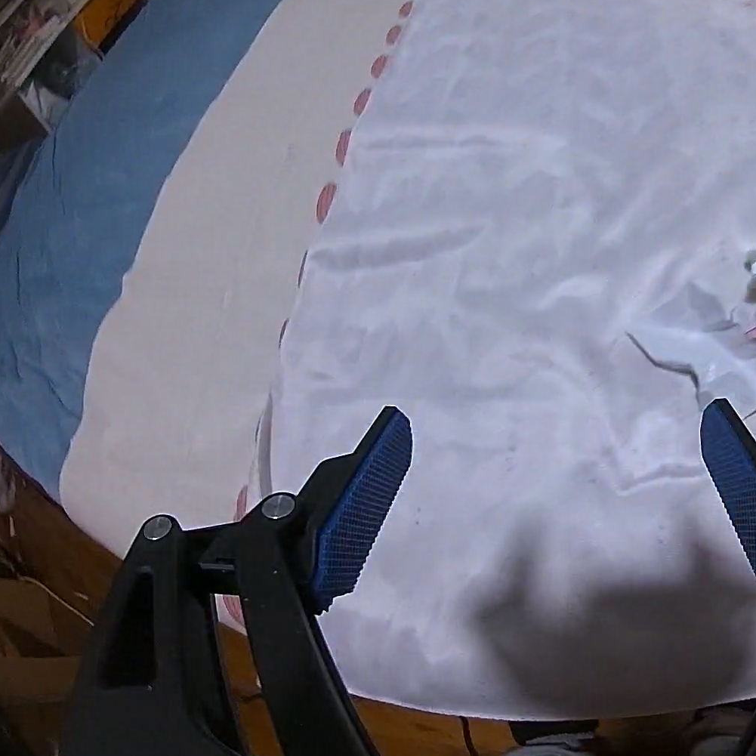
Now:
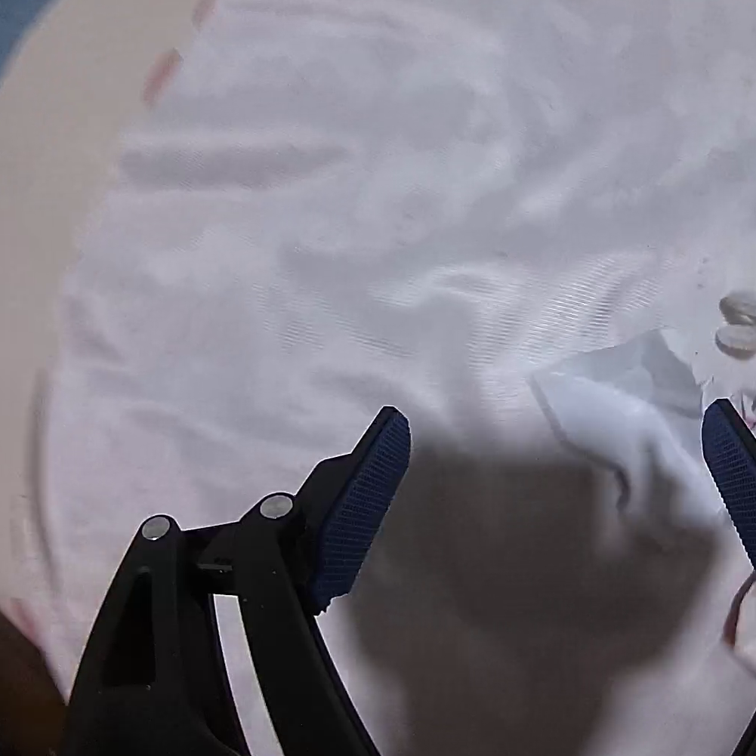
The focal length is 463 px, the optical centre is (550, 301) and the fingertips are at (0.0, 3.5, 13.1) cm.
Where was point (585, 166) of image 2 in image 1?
[635, 206]
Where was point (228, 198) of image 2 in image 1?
[405, 269]
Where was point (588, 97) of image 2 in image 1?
[626, 161]
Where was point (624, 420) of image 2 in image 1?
[688, 343]
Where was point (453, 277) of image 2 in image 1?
[568, 287]
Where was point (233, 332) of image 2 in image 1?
[432, 346]
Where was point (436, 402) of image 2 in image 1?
[572, 358]
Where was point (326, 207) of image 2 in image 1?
[477, 262]
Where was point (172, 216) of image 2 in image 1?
[365, 286]
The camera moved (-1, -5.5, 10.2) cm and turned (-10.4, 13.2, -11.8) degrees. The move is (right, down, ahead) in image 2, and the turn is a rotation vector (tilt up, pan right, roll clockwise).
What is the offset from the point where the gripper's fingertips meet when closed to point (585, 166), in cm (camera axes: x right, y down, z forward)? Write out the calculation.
In image 1: (635, 206)
Lens distortion: small
Corrected for the turn = (635, 206) rotated by (10.4, -13.2, 11.8) degrees = (556, 127)
Disparity in y = 127 - 166 = -39 px
Pixels from centre = 127 - 301 = -174 px
Depth = (focal length * move down - pixels from centre * move ahead) / disparity = (463 * (-5.5) - (-174) * 10.2) / (-39) = (-2546.5 - (-1774.8)) / (-39) = -771.7 / (-39) = 19.8 cm
Right of the camera ≈ 1.6 cm
Down from the camera ≈ -5.9 cm
Offset = (right, down, depth) - fingertips = (1.6, -5.9, 19.8) - (0.0, 3.5, 13.1) = (1.6, -9.4, 6.7) cm
Is that point where the fingertips would close? no
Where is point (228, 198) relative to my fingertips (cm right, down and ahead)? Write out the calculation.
In image 1: (405, 269)
Lens distortion: too large to triangulate
Estimated depth ≈ 15.9 cm
Right of the camera ≈ -13.7 cm
Down from the camera ≈ -4.4 cm
Offset = (right, down, depth) - fingertips = (-13.7, -4.4, 15.9) - (0.0, 3.5, 13.1) = (-13.7, -7.9, 2.8) cm
Is that point where the fingertips would close? no
